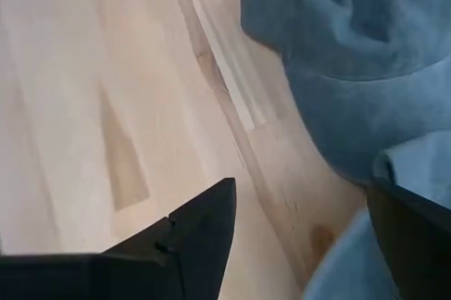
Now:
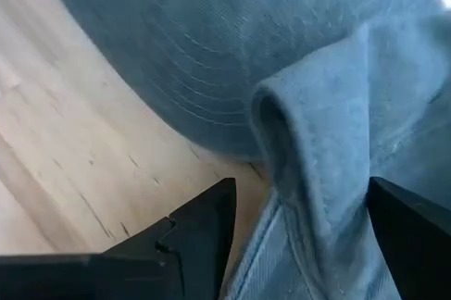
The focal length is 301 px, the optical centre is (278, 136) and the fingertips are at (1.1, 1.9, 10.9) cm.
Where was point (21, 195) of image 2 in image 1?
[253, 177]
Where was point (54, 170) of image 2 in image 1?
[269, 168]
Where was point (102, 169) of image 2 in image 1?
[290, 173]
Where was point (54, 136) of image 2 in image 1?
[273, 152]
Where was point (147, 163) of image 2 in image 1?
[312, 174]
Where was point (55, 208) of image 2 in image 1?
[266, 188]
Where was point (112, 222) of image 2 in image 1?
[290, 200]
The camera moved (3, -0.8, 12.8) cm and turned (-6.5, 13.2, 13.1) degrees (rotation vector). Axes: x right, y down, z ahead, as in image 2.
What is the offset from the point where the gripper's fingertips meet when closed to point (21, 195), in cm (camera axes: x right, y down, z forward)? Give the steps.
Same point in image 1: (253, 177)
Lens distortion: small
Corrected for the turn = (253, 177) rotated by (6.5, -13.2, -13.1) degrees = (188, 157)
Parallax in x = 188 - 21 = 167 px
Pixels from centre = 188 - 278 = -90 px
Depth = (focal length · move right - pixels from centre · move ahead) / parallax = (301 · 3 - (-90) · 12.8) / 167 = (903 - (-1152)) / 167 = 2055 / 167 = 12.3 cm
Right of the camera ≈ -10.7 cm
Down from the camera ≈ 2.4 cm
From the fingertips = (right, down, depth) - fingertips = (-10.7, 2.4, 12.3) - (1.1, 1.9, 10.9) = (-11.8, 0.5, 1.4) cm
Would the fingertips close on that exact spot? no
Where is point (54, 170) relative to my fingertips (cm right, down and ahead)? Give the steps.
Same point in image 1: (269, 168)
Lens distortion: small
Corrected for the turn = (269, 168) rotated by (6.5, -13.2, -13.1) degrees = (203, 144)
Parallax in x = 203 - 54 = 149 px
Pixels from centre = 203 - 278 = -75 px
Depth = (focal length · move right - pixels from centre · move ahead) / parallax = (301 · 3 - (-75) · 12.8) / 149 = (903 - (-960)) / 149 = 1863 / 149 = 12.5 cm
Right of the camera ≈ -9.5 cm
Down from the camera ≈ 1.4 cm
From the fingertips = (right, down, depth) - fingertips = (-9.5, 1.4, 12.5) - (1.1, 1.9, 10.9) = (-10.6, -0.5, 1.6) cm
Would the fingertips close on that exact spot? no
